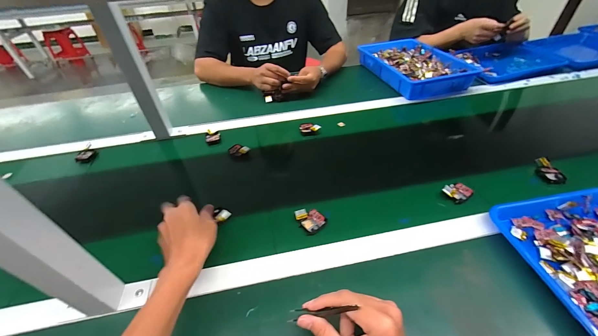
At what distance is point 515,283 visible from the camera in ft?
1.218

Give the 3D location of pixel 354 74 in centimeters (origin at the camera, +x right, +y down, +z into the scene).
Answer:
(19.9, -34.0, 92.7)

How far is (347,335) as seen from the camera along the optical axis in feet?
0.972

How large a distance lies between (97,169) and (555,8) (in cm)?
245.7

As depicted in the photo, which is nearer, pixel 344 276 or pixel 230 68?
pixel 344 276

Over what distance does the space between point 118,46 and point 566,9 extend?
231.0 centimetres

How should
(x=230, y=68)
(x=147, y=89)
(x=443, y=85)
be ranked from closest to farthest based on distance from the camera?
(x=147, y=89)
(x=443, y=85)
(x=230, y=68)

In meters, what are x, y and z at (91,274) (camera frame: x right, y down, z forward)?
(-0.264, 0.136, 0.326)

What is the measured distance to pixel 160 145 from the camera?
69.2 cm

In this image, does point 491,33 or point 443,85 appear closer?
point 443,85

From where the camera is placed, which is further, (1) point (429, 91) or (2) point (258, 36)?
(2) point (258, 36)

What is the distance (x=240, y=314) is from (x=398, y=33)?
1247 millimetres

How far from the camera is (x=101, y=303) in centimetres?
34.6

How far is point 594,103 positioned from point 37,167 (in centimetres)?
246.5

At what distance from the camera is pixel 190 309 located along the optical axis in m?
0.359

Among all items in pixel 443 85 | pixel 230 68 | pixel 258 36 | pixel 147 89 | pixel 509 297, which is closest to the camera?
pixel 509 297

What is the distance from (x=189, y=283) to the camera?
1.045 feet

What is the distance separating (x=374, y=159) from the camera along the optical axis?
87.2 centimetres

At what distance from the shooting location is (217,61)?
33.70 inches

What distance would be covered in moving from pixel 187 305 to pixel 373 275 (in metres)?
0.278

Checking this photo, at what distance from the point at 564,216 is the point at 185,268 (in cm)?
61.1

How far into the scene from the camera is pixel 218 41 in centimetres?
91.3

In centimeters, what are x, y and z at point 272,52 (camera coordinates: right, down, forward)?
(-9.9, -43.5, 96.7)
